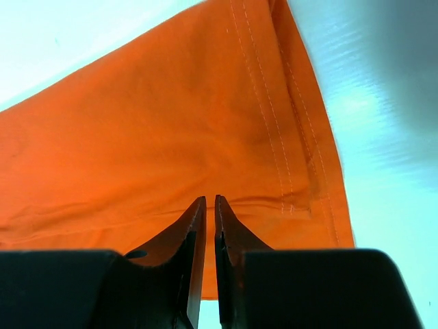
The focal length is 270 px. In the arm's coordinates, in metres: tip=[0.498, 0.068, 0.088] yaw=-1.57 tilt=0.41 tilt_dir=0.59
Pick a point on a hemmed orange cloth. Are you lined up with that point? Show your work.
Hemmed orange cloth: at (171, 137)
Going straight down, the gripper lands at: (229, 157)
Offset right in the picture ≈ -0.041 m
Offset up in the picture ≈ 0.013 m
Picture right, in the arm's axes = (cos(yaw), sin(yaw)) = (cos(-1.57), sin(-1.57)) = (0.001, -1.000)
Picture up, in the arm's axes = (-sin(yaw), cos(yaw)) = (1.000, 0.001)
Move = offset right · picture right + offset up · picture up = -0.041 · (0.001, -1.000) + 0.013 · (1.000, 0.001) = (0.013, 0.041) m
New position = tip + move = (0.498, 0.068) + (0.013, 0.041) = (0.511, 0.109) m
Length of the move = √(0.013² + 0.041²) = 0.043 m
Lined up (within 0.02 m)? 0.043 ≥ 0.02, so no
